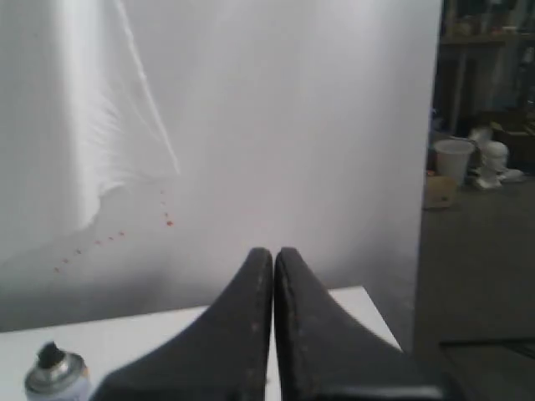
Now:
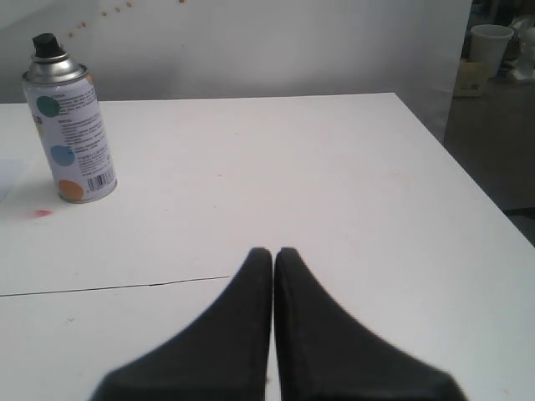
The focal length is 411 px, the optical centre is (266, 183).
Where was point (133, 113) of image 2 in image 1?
[123, 338]
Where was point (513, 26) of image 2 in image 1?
[473, 138]
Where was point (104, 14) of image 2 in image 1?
[98, 242]
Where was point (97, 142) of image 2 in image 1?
out of view
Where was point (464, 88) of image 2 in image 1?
[435, 201]
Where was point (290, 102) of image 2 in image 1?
hidden
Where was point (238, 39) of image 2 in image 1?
[219, 249]
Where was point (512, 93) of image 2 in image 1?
[481, 202]
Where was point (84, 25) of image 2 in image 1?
[79, 252]
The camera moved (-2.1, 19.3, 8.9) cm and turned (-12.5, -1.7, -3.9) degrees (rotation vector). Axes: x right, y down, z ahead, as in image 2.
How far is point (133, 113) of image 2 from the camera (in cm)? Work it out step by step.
Same point in image 1: (123, 338)
Lens distortion: small
Corrected for the turn = (123, 338) rotated by (12.5, 1.7, 3.9) degrees = (137, 232)
Disparity in y = 232 - 113 = 119 px
Pixels from centre = 232 - 183 = 49 px
Depth = (focal length * move down - pixels from centre * move ahead) / disparity = (411 * 19.3 - 49 * 8.9) / 119 = (7932.3 - 436.1) / 119 = 7496.2 / 119 = 63.0 cm
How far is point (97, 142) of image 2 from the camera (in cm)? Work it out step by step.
Same point in image 1: out of view, so can't triangulate
Estimated depth ≈ 42.3 cm
